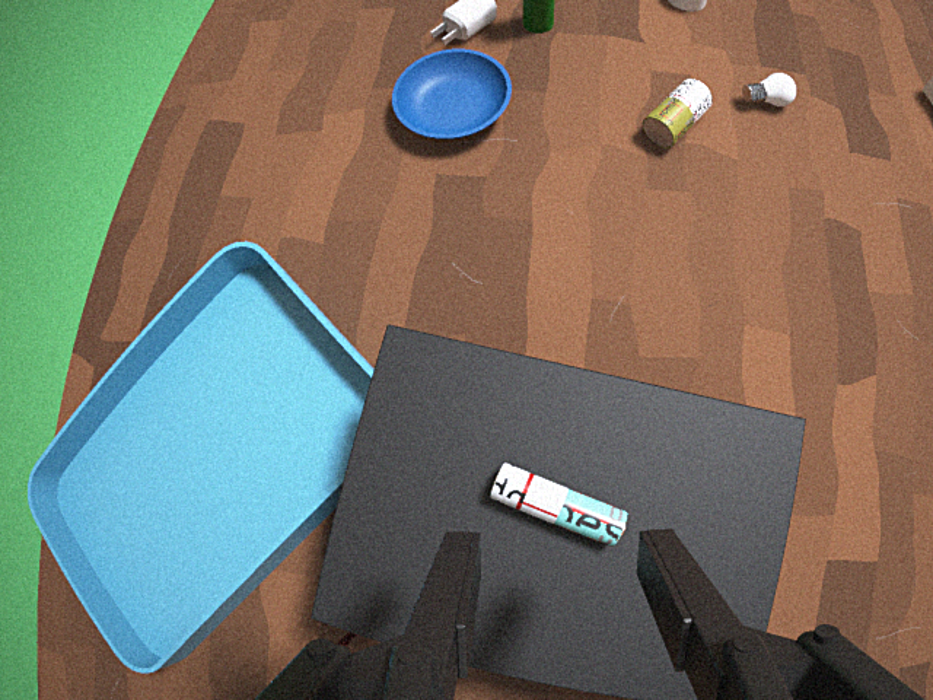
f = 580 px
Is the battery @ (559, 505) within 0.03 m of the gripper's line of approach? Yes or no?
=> yes
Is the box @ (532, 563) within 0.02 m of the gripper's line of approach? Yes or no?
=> no
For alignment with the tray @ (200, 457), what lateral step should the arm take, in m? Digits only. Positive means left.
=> +0.207
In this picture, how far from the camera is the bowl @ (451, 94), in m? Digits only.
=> 0.376
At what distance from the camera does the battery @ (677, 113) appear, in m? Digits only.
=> 0.344
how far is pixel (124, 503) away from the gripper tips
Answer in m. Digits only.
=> 0.321
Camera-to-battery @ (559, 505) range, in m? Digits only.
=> 0.202
